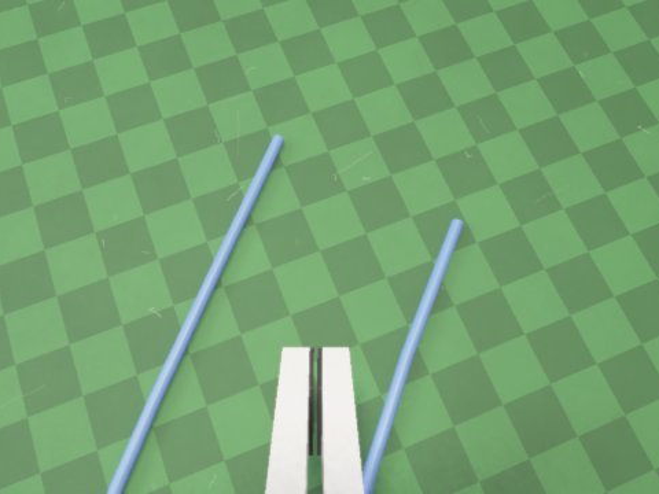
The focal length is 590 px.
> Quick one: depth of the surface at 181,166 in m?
0.206 meters
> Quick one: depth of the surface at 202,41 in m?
0.224 meters
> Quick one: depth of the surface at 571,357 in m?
0.187 meters
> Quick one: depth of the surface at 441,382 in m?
0.184 meters
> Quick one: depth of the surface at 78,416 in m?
0.177 meters
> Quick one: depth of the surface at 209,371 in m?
0.183 meters
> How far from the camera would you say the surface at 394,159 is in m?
0.209 meters
